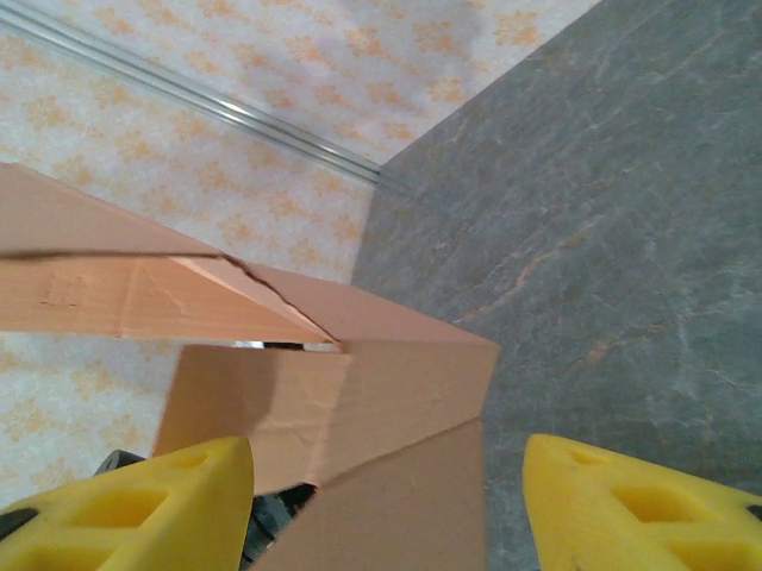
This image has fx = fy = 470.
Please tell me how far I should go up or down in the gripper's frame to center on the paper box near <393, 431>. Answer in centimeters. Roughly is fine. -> 5 down
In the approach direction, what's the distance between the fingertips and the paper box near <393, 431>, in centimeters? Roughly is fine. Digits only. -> 6
